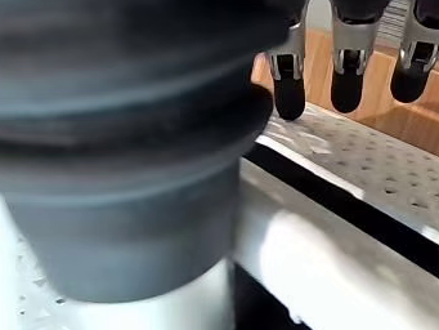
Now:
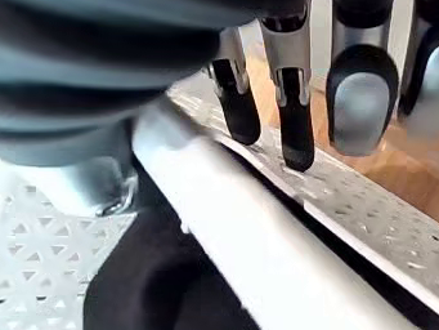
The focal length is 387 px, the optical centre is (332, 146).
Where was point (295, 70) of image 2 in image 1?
moved
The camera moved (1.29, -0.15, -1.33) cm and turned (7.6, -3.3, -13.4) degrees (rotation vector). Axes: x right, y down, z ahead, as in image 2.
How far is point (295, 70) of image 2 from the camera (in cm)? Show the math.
Same point in image 1: it moved, so can't triangulate
Depth ~ 12.7 cm
